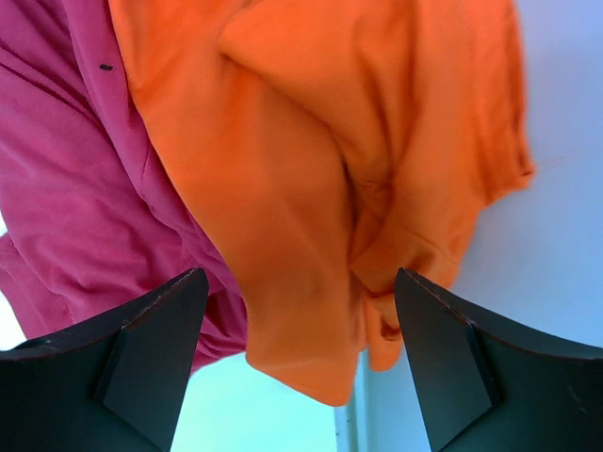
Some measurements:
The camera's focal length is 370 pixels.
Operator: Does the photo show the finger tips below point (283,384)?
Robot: no
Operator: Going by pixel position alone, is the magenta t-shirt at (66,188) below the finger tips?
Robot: no
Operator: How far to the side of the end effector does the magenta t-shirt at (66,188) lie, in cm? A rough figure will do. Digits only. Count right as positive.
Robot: -12
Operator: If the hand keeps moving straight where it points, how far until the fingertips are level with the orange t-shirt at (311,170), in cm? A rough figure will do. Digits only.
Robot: 5
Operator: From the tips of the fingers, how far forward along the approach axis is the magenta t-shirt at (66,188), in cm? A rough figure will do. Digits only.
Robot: 5
